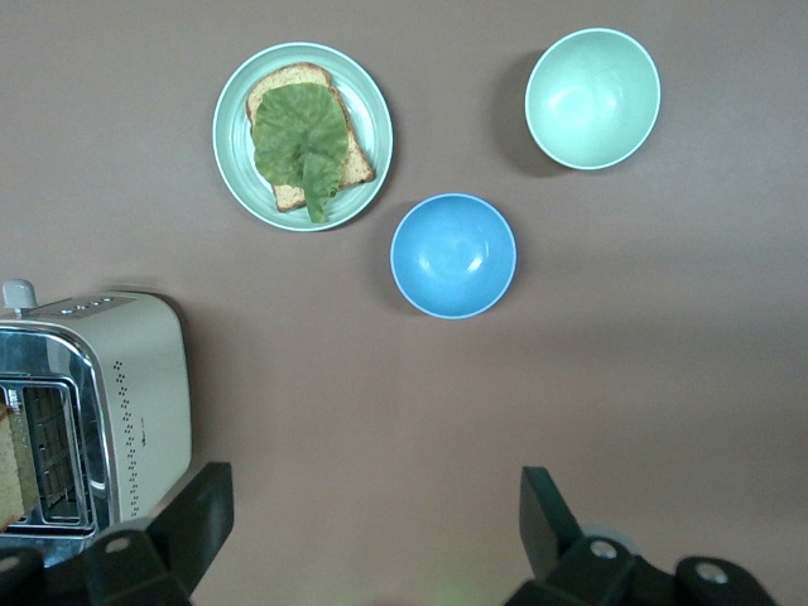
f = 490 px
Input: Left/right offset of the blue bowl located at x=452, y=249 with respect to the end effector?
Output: It's 2.4 in to the right.
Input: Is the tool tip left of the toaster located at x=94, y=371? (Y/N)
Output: N
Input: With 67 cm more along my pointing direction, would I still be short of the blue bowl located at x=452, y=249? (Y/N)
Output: N
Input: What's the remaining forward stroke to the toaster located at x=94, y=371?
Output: Approx. 10.7 in.
